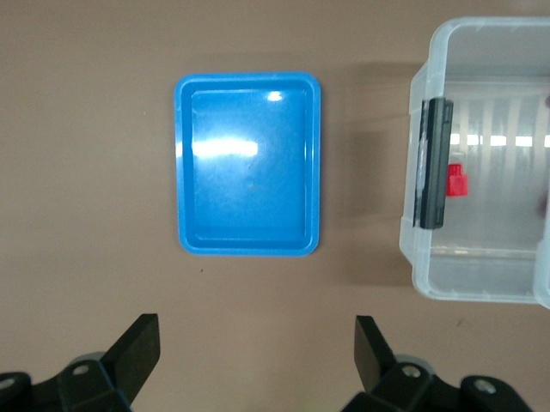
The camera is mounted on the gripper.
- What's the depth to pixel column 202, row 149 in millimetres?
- around 633 millimeters
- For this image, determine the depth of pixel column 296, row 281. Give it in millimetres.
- around 655 millimeters
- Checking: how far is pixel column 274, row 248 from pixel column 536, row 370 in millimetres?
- around 570 millimeters
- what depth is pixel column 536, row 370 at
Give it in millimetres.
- around 651 millimeters
